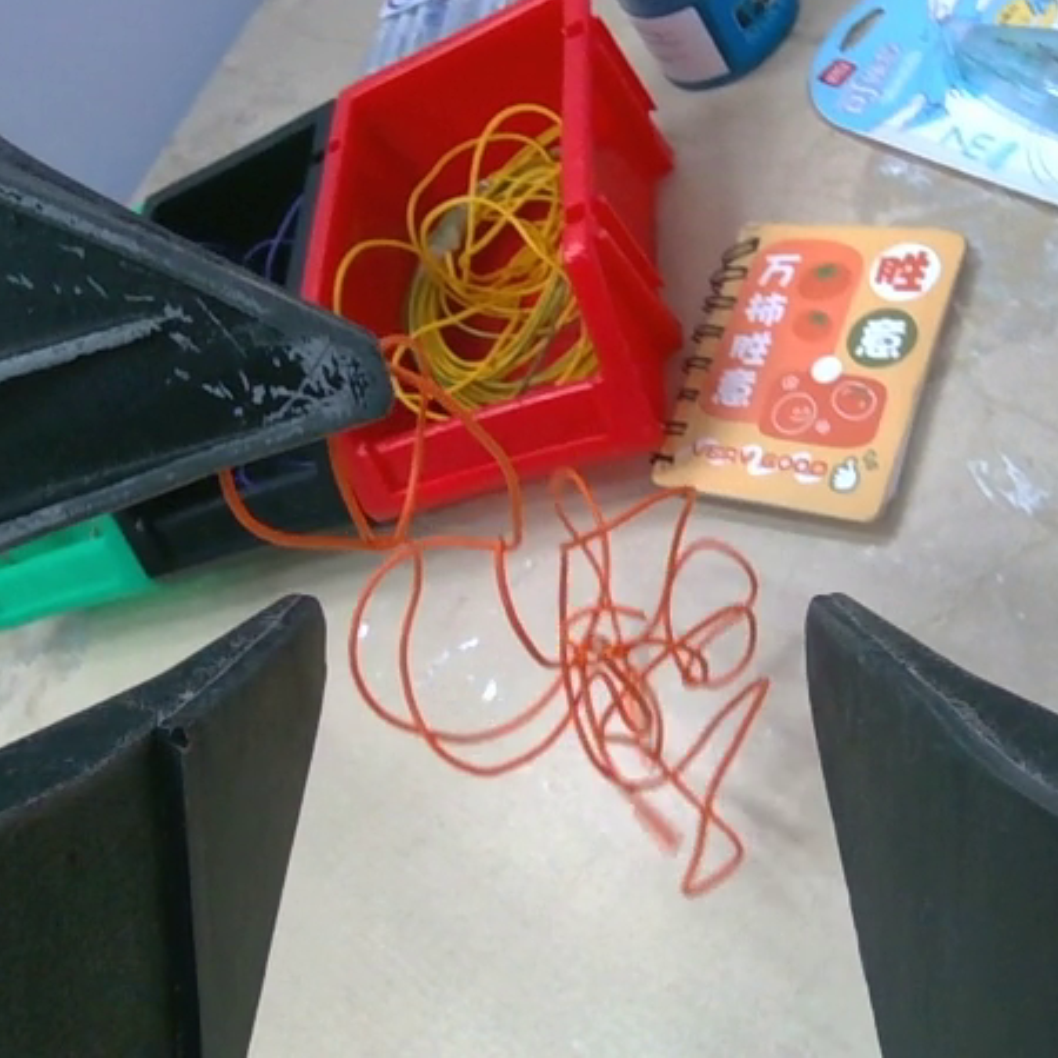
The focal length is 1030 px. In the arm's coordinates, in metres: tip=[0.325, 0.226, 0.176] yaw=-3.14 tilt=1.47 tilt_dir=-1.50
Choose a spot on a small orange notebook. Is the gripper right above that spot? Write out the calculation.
Small orange notebook: at (828, 304)
Spot straight below the gripper: (892, 844)
Gap right in the image ≈ 0.012 m (measured in the arm's xy plane; from this camera angle, the point appears left of the landing spot)
Gap up in the image ≈ 0.170 m
Image right, in the arm's axes = (cos(yaw), sin(yaw)) = (cos(-3.14), sin(-3.14)) = (-1.000, -0.002)
Image up, in the arm's axes = (-sin(yaw), cos(yaw)) = (0.002, -1.000)
Move = gap right · image right + gap up · image up = 0.012 · (-1.000, -0.002) + 0.170 · (0.002, -1.000) = (-0.012, -0.170) m
Goal = tip + move = (0.325, 0.226) + (-0.012, -0.170) = (0.313, 0.056) m
Length of the move = √((-0.012)² + (-0.170)²) = 0.170 m
Lined up (within 0.02 m)? 0.170 ≥ 0.02, so no
